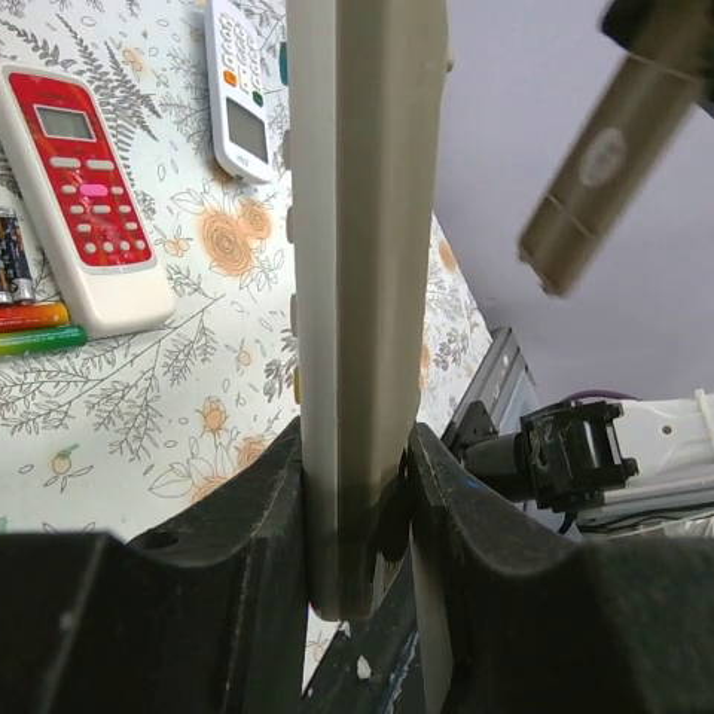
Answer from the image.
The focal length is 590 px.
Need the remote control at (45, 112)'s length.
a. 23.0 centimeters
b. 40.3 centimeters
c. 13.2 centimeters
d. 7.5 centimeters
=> c.
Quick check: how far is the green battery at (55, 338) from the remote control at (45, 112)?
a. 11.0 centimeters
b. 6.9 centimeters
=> a.
